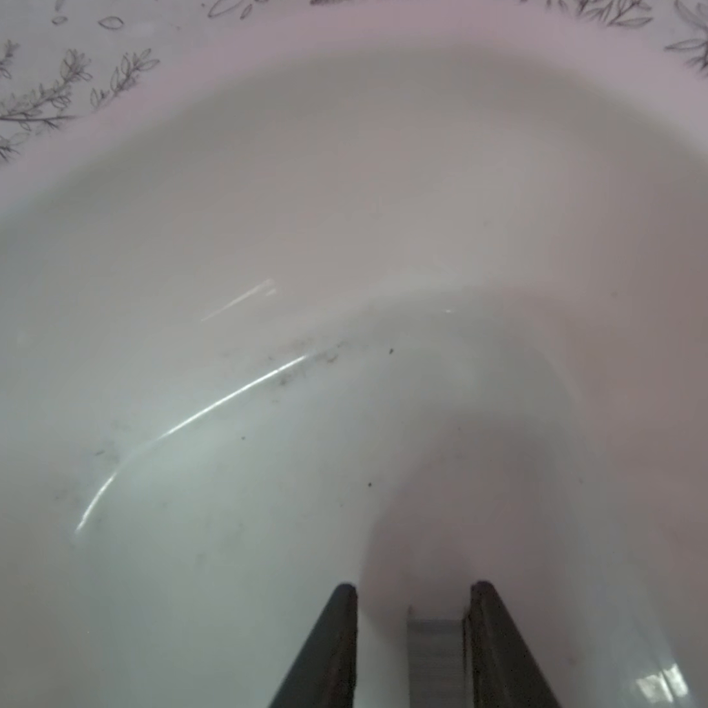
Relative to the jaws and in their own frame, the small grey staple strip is six millimetres right, seven millimetres down and one millimetre back.
